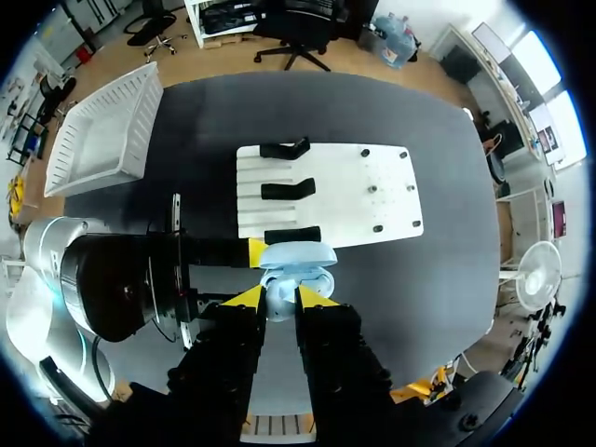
(1) In this image, which is closer: the white stand plate near column 363, row 199 or pixel column 313, row 183? Reply in plain English.
Solution: Pixel column 313, row 183 is closer to the camera.
(2) Please report the distance between the lens and pixel column 148, row 286. Reply in plain English.
Solution: It's 11.6 cm away.
(3) How far from the camera would you say pixel column 280, row 74 is? Reply in plain English.
Solution: Estimated at 31.5 cm.
(4) Estimate depth: pixel column 449, row 151. Reply in plain English.
Solution: The camera is 31.7 cm from pixel column 449, row 151.
(5) What's the camera's distance to pixel column 142, row 348? Reply in plain English.
Solution: About 22.3 cm.
(6) How far is pixel column 280, row 74 away from the white stand plate near column 363, row 199? Reply in plain English.
Solution: approx 28.6 cm
